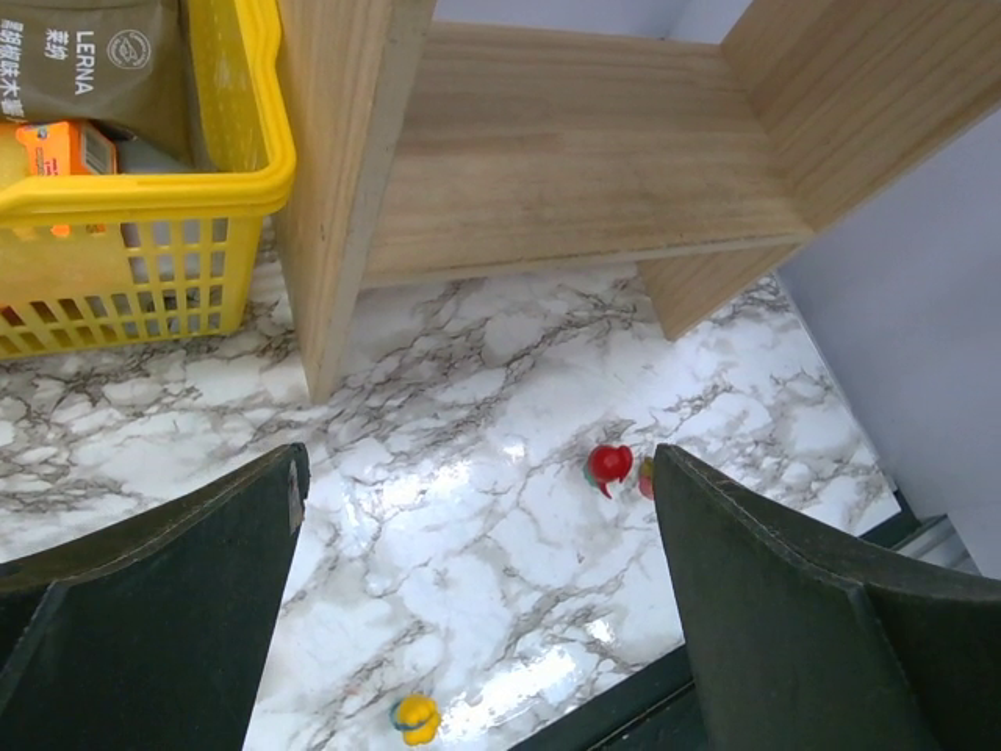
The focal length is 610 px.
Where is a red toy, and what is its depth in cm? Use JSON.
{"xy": [610, 462], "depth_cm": 54.8}
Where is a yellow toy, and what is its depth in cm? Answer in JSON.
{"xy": [415, 715], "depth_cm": 42.1}
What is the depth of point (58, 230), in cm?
32.0
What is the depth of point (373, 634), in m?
0.477
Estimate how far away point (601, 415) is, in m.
0.620
